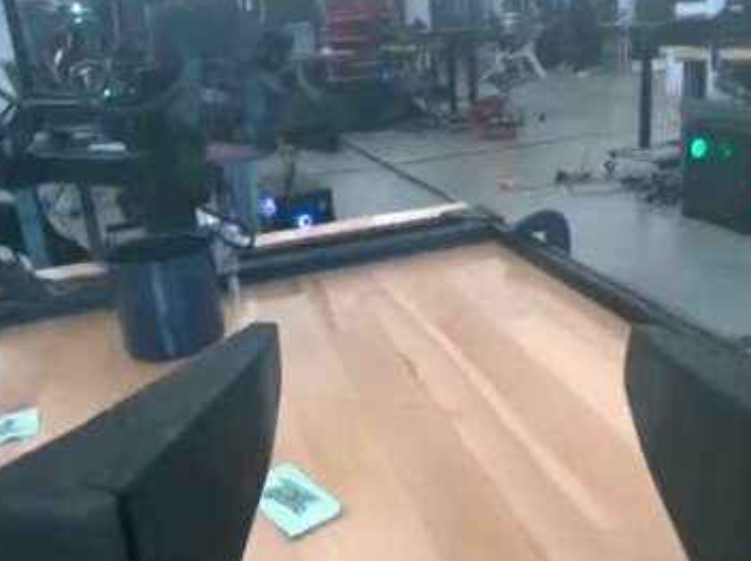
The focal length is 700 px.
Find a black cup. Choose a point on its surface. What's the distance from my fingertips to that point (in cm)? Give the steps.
Where the fingertips would meet: pixel (465, 377), depth ≈ 10.9 cm
Black cup: pixel (164, 277), depth ≈ 56.8 cm
Forward = object depth - fingertip depth = 56.8 - 10.9 = 45.9 cm
Right of the fingertips ≈ -20.1 cm
Down from the fingertips ≈ -0.3 cm
Distance = √(forward² + right² + down²) = √(45.9² + (-20.1)² + (-0.3)²) = 50.1 cm
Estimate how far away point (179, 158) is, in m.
0.684
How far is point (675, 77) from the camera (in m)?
4.004
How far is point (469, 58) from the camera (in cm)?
450.7
